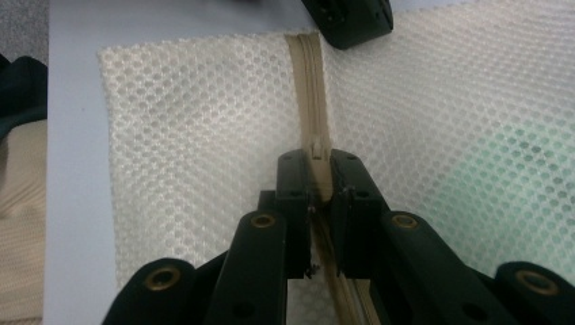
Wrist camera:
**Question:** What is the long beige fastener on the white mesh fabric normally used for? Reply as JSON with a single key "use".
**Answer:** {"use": "opening and closing fabric"}

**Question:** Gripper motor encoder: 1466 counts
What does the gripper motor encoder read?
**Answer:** 1466 counts

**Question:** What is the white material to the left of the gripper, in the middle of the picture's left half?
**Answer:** It is a piece of white mesh fabric.

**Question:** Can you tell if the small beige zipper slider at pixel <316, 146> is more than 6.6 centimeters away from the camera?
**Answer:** Yes.

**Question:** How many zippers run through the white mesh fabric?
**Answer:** One zipper

